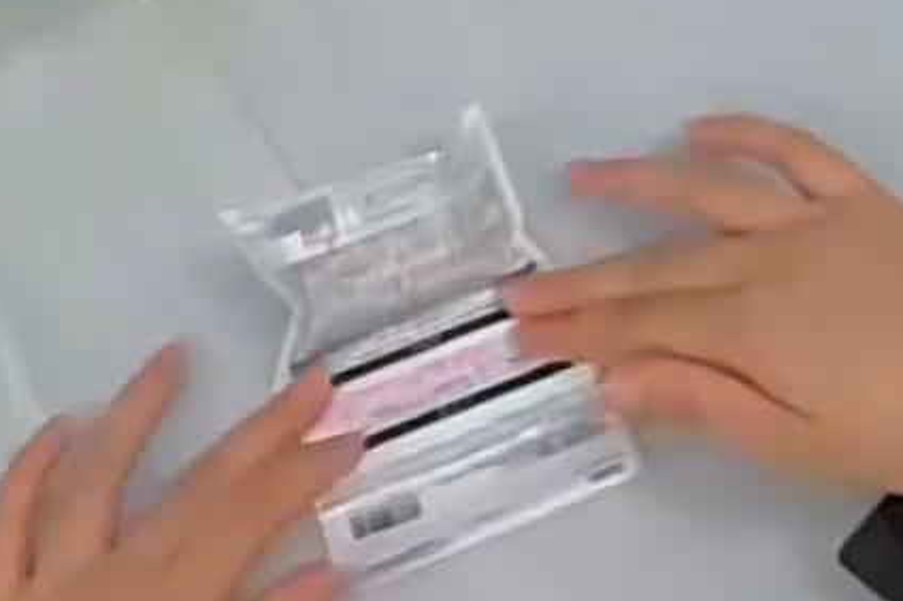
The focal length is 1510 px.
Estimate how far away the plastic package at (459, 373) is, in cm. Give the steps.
Endpoints: (340, 180), (496, 538)
Physical size ≈ 12.0 cm
Size in the image = √((496 − 340)² + (538 − 180)²) = 391 px
Depth = focal length × physical size / size in the image = 1510 × 12.0 / 391 = 46.3 cm
